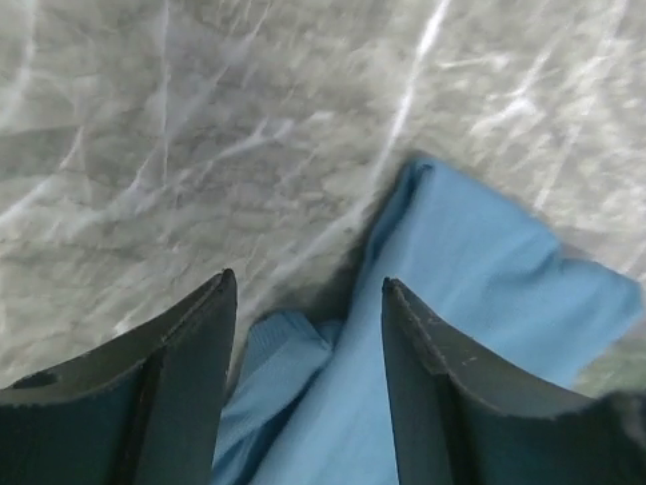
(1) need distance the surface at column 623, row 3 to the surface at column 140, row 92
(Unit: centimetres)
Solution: 20.7
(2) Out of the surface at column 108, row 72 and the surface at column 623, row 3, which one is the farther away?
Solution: surface at column 623, row 3
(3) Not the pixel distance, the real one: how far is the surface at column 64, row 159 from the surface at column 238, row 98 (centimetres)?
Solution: 5.3
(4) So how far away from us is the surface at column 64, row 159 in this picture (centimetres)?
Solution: 14.6
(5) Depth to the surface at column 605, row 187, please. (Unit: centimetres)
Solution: 28.7
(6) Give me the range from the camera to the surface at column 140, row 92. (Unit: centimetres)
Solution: 14.6
